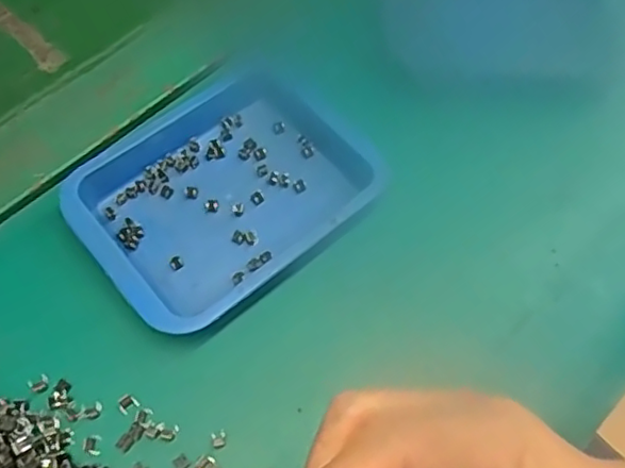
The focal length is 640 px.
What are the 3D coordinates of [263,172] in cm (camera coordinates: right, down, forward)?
(-2.9, -3.6, 37.5)

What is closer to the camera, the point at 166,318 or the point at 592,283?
the point at 166,318

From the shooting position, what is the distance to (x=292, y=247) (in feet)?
1.133

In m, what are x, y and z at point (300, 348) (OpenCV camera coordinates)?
(-0.006, 0.063, 0.350)

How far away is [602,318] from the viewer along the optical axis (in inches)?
13.55

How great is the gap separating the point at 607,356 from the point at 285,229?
7.21 inches

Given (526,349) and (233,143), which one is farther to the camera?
(233,143)

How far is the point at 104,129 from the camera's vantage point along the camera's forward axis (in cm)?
38.8

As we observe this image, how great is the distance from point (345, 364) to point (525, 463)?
0.524ft

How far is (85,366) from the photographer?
0.325 m

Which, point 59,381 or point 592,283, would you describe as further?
point 592,283

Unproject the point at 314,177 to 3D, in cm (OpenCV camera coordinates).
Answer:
(0.1, -3.3, 37.4)

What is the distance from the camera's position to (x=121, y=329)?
338 millimetres

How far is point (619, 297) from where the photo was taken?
13.78 inches

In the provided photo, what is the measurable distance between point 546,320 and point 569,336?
0.045ft

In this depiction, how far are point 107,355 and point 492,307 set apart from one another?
20.8cm

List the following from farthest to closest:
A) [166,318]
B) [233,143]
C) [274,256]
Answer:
[233,143]
[274,256]
[166,318]

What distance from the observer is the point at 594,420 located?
32.9 centimetres

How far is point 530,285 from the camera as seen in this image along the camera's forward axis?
1.165 ft

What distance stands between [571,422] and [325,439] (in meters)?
0.181

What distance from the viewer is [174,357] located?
1.088ft

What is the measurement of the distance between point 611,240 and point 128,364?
0.904 feet

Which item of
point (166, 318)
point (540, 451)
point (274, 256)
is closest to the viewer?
point (540, 451)
